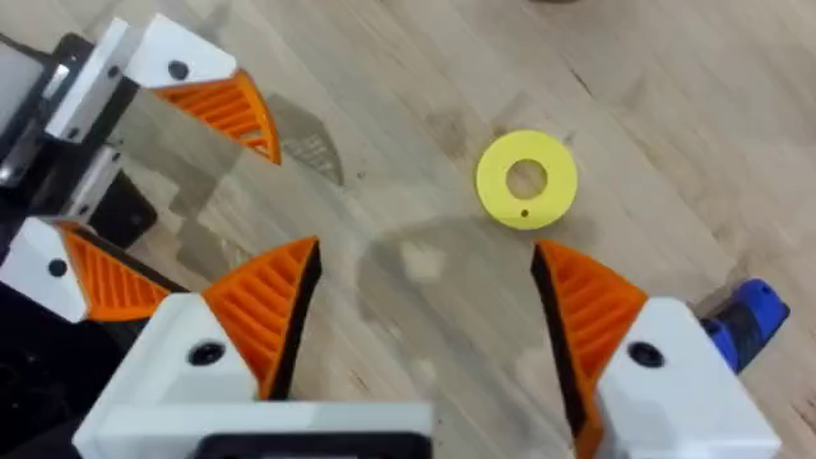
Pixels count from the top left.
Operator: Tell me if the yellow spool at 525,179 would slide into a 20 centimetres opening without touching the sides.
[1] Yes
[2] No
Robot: [1] Yes
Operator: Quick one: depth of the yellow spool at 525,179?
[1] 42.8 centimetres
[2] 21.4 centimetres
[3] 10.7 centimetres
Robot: [1] 42.8 centimetres
